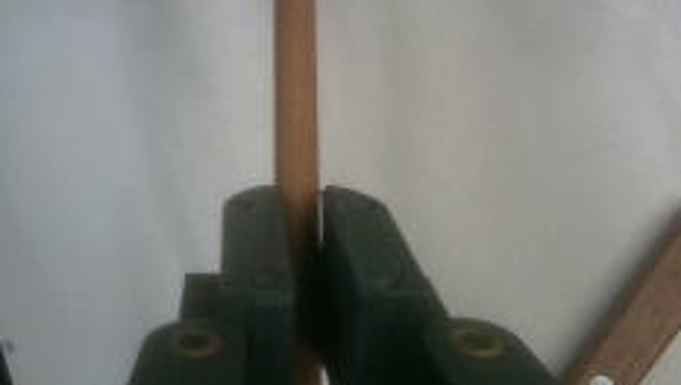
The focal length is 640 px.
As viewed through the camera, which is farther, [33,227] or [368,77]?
[368,77]

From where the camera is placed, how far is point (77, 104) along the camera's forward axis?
0.532 ft

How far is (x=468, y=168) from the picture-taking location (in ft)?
0.612

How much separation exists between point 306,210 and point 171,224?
3.26 inches

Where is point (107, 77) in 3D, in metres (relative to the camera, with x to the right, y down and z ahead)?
(-0.063, -0.031, 0.165)

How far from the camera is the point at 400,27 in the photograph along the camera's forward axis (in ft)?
0.612

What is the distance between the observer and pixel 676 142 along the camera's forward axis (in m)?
0.203

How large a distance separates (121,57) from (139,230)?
1.86 inches

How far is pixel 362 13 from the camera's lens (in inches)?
7.25

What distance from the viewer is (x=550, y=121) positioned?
19.4 centimetres

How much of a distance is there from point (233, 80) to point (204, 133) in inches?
0.66

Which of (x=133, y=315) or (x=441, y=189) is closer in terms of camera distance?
(x=133, y=315)

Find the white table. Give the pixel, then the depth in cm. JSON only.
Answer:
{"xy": [63, 136], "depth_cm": 16.0}

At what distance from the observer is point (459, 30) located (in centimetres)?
19.1

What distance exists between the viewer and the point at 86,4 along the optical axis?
6.52 inches

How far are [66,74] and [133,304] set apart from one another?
0.209 ft

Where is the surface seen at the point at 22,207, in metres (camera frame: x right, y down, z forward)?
(-0.083, 0.004, 0.156)

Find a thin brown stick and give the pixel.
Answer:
(295, 63)

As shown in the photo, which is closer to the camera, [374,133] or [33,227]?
[33,227]
